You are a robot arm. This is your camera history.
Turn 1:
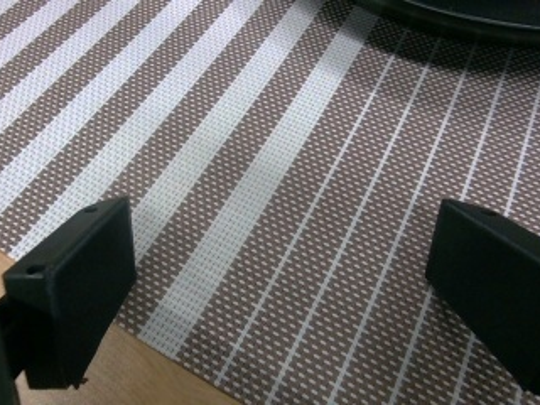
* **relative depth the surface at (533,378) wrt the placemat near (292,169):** -5.1 centimeters
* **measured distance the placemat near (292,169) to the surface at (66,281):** 7.3 centimeters
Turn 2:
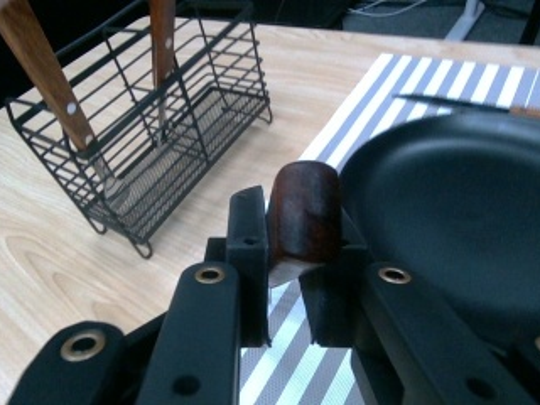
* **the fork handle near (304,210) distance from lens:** 7.6 centimeters
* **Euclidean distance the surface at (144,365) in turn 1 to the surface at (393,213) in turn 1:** 8.0 centimeters
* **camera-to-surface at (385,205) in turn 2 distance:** 29.7 centimeters
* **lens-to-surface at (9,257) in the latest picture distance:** 33.4 centimeters
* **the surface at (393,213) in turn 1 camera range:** 11.1 centimeters
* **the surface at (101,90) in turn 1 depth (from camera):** 12.7 centimeters
